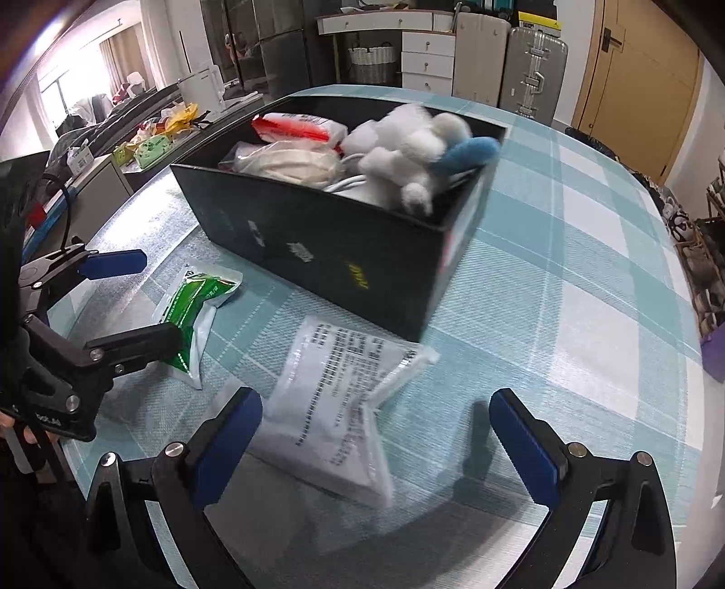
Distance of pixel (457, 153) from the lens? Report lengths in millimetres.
93 mm.
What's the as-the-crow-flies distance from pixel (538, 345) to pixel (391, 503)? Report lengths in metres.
0.110 m.
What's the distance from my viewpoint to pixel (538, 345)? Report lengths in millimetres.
134 mm.
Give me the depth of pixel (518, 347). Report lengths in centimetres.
13.4 cm.
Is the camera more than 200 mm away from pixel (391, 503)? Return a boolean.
False
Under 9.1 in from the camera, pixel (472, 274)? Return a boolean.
True
